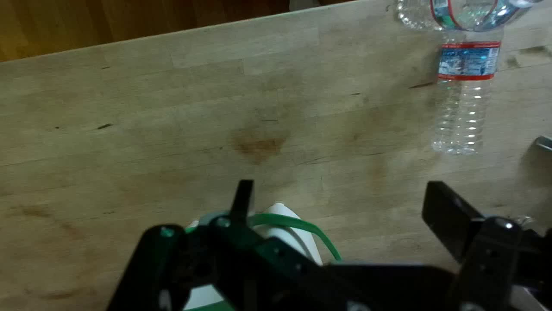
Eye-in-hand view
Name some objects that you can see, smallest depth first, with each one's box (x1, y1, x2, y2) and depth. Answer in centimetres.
- clear plastic water bottle: [397, 0, 533, 154], 39.6 cm
- white and green object: [184, 203, 341, 311], 40.2 cm

